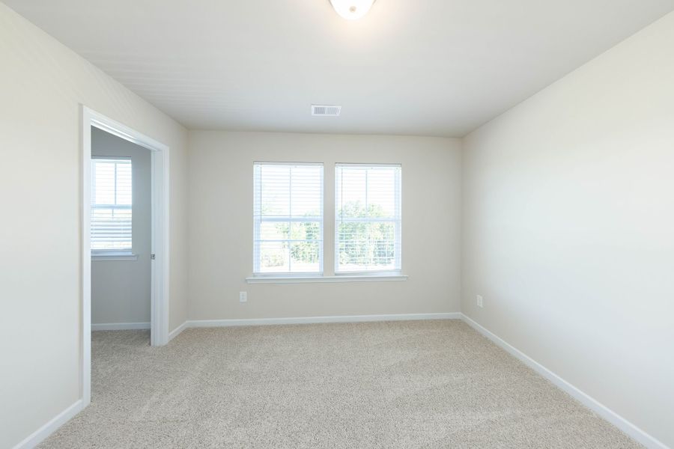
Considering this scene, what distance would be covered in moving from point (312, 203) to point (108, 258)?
8.45ft

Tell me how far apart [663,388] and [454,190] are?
9.12 ft

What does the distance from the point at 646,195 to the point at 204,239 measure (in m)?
4.08

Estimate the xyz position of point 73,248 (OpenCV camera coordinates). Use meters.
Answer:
(-1.77, 0.16, 2.04)

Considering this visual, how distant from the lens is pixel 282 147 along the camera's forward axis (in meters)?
3.90

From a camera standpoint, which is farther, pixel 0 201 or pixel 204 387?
pixel 204 387

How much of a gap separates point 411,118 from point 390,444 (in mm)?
2974

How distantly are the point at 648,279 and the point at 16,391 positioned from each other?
3671 mm

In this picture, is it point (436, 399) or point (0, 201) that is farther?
point (436, 399)

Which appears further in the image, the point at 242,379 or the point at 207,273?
the point at 207,273

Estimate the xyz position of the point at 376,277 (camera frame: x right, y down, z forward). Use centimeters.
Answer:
(52, 70, 403)

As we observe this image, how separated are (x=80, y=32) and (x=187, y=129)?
1.97m

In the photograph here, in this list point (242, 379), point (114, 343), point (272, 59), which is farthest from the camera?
point (114, 343)

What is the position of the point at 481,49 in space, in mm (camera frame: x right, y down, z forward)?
(953, -1155, 2000)

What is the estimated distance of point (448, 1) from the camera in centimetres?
157

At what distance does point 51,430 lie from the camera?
1883 millimetres

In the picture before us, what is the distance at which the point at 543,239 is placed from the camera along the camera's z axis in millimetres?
2658

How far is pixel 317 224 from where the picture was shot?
401 cm

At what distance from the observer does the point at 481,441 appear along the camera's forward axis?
185 cm

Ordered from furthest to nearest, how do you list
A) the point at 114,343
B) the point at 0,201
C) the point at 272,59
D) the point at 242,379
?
the point at 114,343 → the point at 242,379 → the point at 272,59 → the point at 0,201

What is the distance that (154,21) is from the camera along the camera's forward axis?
1.73 meters

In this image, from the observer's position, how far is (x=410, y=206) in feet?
13.4

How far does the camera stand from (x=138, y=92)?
2.70m
